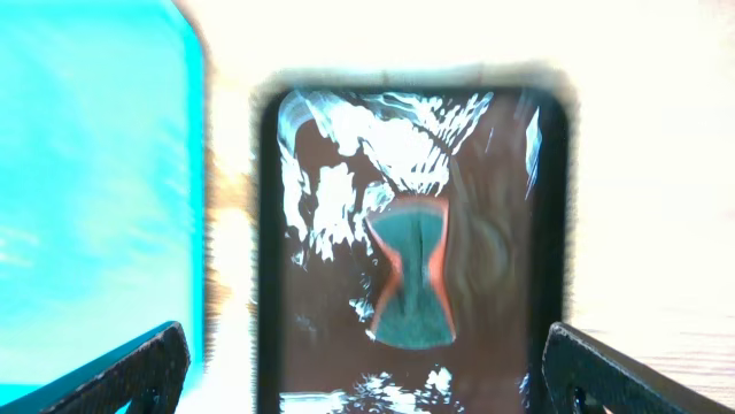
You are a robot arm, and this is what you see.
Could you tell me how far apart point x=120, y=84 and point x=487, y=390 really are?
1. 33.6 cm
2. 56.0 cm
1
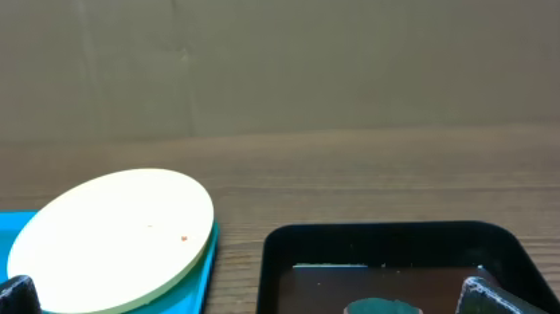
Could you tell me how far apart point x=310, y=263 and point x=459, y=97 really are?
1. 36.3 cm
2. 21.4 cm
1
